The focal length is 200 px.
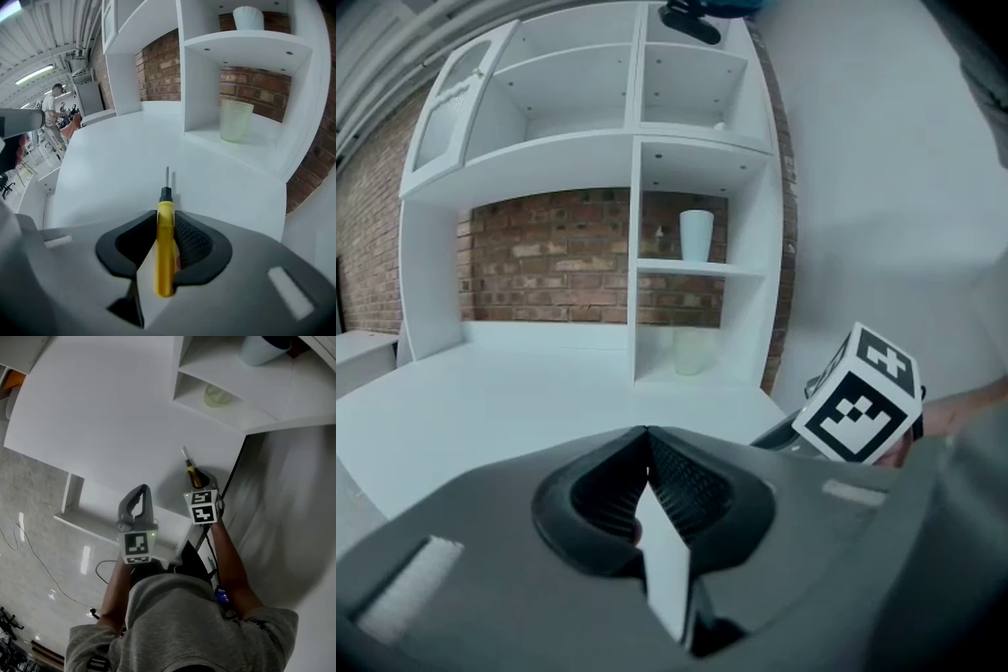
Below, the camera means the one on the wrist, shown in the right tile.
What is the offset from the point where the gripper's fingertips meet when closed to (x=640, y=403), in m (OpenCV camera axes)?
(-0.053, 0.072, 0.236)

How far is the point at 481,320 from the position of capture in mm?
601

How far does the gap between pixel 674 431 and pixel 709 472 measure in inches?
1.44

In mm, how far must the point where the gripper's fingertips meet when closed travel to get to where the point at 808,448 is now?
140

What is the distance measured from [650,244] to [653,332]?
0.30 metres

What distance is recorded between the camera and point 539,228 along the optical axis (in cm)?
55.0

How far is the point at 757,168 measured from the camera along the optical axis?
345 mm

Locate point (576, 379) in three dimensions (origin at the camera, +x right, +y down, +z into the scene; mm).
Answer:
(-212, 100, 408)

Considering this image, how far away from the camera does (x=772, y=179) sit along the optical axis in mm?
324

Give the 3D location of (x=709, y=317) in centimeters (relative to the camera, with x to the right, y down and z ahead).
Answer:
(13.7, -6.5, 72.1)

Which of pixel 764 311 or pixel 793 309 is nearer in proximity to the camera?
pixel 764 311

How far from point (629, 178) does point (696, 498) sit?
0.64 metres

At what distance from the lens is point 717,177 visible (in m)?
0.41

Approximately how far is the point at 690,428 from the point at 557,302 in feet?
2.02

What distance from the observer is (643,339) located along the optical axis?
0.60 m

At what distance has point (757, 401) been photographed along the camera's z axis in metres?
0.38

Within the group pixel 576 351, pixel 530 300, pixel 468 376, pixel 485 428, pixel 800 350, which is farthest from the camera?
pixel 800 350

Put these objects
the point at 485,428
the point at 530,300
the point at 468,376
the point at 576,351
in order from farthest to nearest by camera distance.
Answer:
the point at 530,300 > the point at 576,351 > the point at 468,376 > the point at 485,428

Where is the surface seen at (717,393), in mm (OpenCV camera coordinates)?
(95, 118, 401)

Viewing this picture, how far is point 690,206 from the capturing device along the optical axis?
601 mm

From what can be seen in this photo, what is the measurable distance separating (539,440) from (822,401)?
1.074ft

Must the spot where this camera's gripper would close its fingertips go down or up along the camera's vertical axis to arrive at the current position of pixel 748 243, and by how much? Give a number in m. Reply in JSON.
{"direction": "up", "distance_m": 0.274}

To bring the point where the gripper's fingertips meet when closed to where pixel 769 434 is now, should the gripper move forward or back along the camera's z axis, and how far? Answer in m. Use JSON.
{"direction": "forward", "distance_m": 0.112}

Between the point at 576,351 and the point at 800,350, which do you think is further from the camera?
the point at 800,350

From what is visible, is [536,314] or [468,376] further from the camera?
[536,314]

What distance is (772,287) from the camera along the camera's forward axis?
1.245ft

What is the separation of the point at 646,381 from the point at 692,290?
393 millimetres
